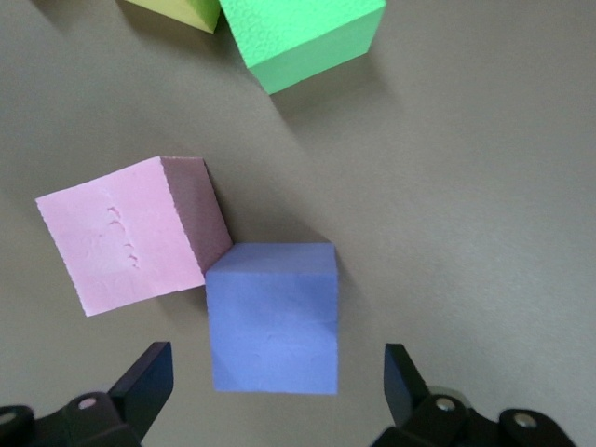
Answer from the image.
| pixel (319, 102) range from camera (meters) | 0.206 |
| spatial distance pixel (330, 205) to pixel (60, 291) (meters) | 0.184 |
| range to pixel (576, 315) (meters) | 0.219 |
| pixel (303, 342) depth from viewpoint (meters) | 0.167 |
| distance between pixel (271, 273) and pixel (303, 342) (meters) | 0.036 |
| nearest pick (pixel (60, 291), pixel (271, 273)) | pixel (271, 273) |
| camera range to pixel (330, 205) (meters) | 0.216 |
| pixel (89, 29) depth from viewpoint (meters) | 0.206 |
